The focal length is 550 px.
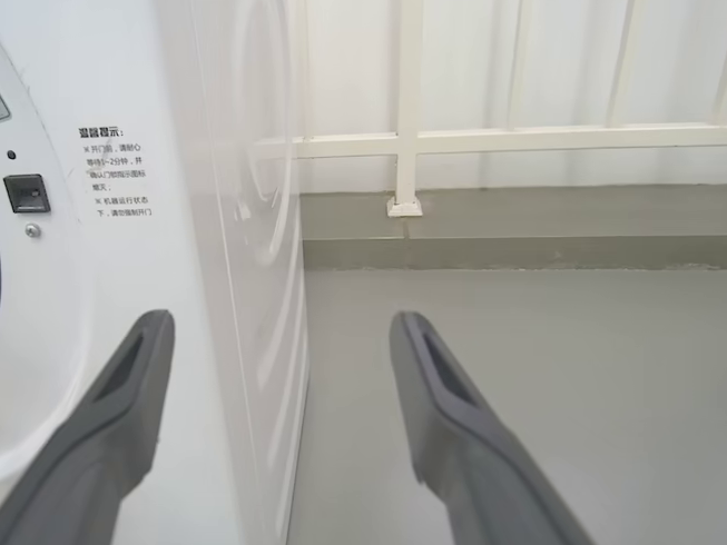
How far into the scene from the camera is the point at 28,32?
22.6cm

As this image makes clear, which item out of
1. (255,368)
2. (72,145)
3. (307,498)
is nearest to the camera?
(72,145)

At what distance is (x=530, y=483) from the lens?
7.4 centimetres

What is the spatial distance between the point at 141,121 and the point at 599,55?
123.8cm

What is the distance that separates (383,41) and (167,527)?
1.097 m

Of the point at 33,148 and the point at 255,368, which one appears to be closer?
the point at 33,148

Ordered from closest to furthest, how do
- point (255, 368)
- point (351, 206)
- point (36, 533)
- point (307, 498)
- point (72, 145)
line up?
point (36, 533)
point (72, 145)
point (255, 368)
point (307, 498)
point (351, 206)

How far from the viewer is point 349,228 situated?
49.05 inches

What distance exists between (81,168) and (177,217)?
0.054 meters

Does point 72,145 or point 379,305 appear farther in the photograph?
point 379,305

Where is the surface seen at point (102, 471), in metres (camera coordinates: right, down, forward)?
(-0.036, 0.028, 0.071)

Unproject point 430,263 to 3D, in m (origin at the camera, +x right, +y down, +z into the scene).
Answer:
(0.139, -0.021, 1.217)

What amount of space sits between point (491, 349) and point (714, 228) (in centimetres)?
58.4

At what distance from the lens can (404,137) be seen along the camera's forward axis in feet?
4.152

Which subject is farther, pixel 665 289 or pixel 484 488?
pixel 665 289

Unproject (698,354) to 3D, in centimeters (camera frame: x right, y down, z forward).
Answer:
(53.4, 13.3, 96.8)

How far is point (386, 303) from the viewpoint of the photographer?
110.2 centimetres

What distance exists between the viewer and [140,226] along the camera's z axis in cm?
27.3

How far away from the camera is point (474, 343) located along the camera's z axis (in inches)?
39.16

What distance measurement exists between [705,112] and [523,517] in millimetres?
1479

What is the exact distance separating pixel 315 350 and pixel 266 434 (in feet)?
1.562

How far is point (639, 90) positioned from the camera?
1289 mm

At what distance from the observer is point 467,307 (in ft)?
3.598
